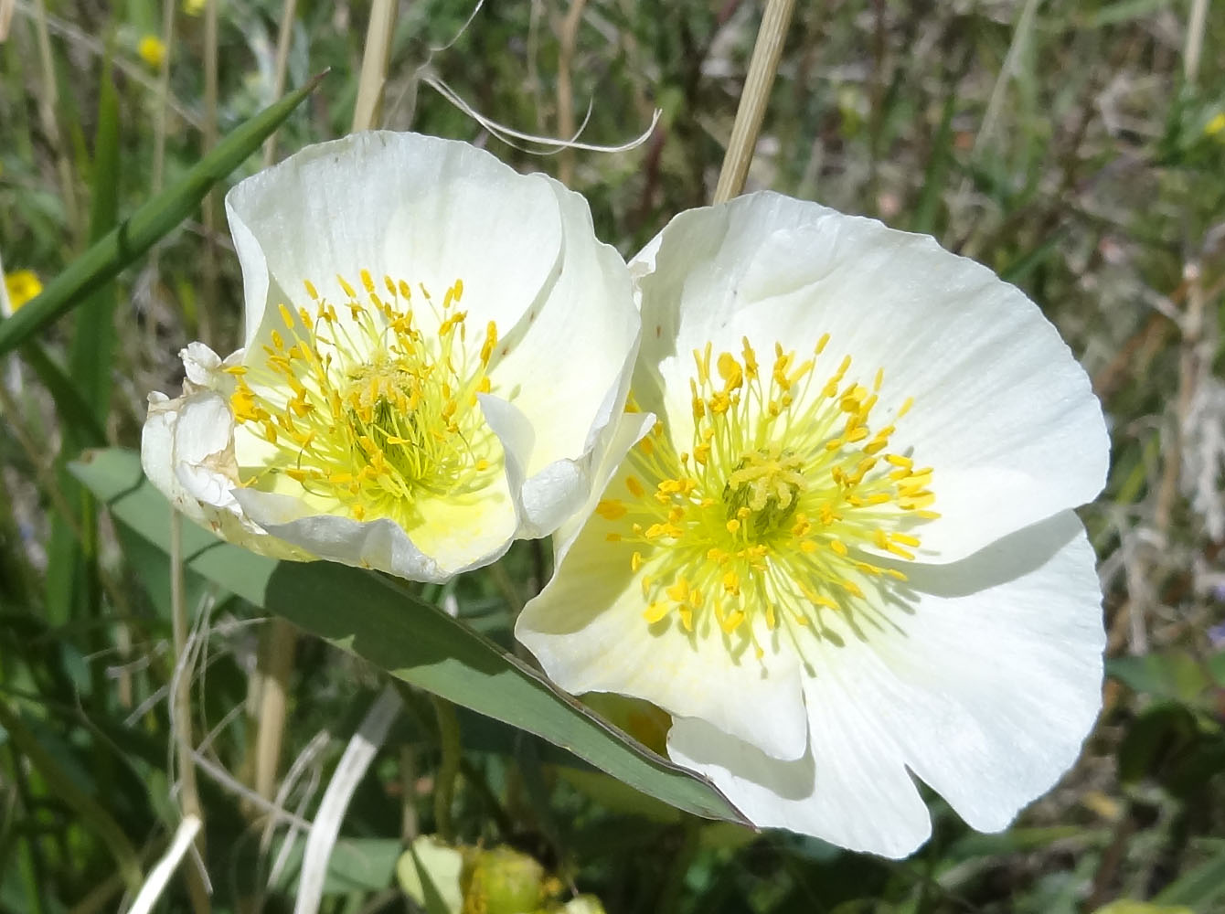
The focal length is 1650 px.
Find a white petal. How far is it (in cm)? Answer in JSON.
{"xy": [900, 330], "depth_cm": 12.9}
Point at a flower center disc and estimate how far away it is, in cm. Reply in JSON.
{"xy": [771, 499], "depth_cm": 12.9}
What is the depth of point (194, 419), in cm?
11.4
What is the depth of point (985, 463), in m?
0.13
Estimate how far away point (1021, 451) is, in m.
0.13
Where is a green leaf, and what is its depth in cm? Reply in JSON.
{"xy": [400, 641], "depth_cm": 11.4}
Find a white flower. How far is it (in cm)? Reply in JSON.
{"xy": [844, 527], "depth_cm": 12.9}
